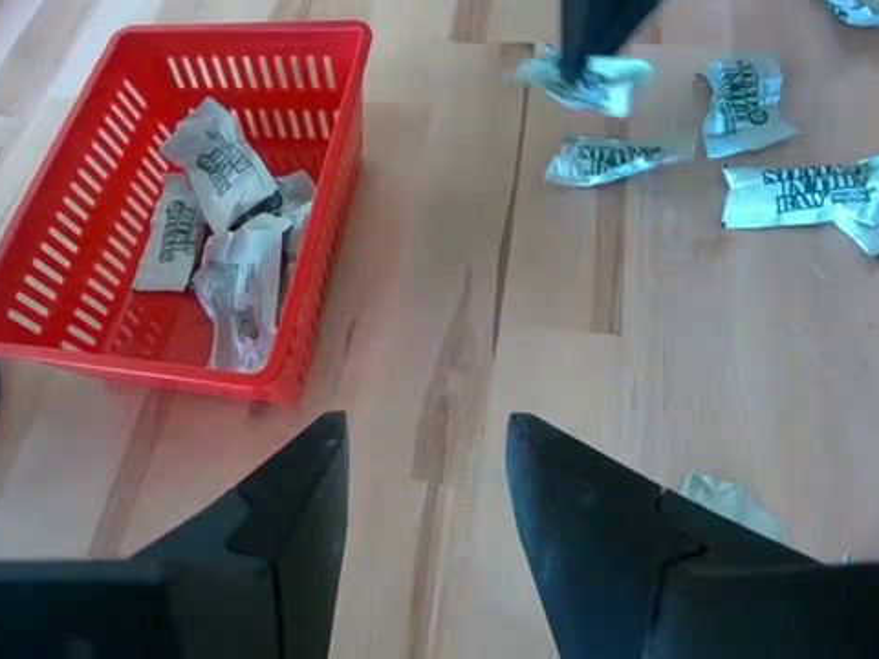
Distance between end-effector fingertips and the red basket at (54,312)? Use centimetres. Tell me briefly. Measured at the fingertips, my distance to the red basket at (54,312) is 17.3 cm.
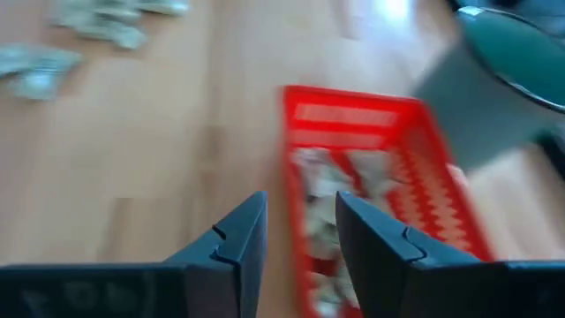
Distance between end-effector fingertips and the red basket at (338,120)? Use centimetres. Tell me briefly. Measured at the fingertips, my distance to the red basket at (338,120) is 11.9 cm.
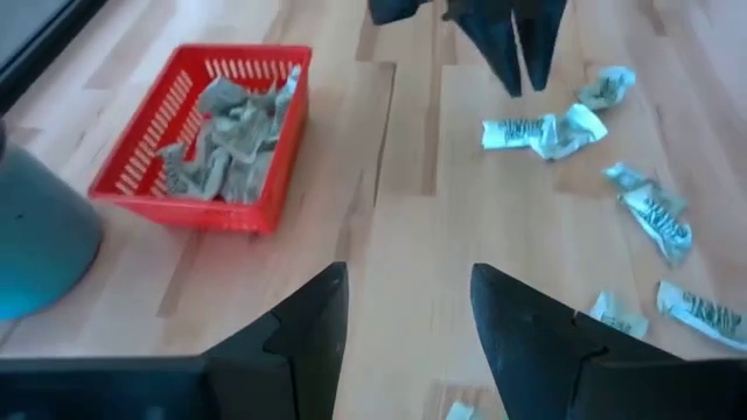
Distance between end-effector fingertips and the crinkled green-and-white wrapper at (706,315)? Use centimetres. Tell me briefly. Measured at the fingertips, my distance to the crinkled green-and-white wrapper at (706,315) is 21.5 cm.
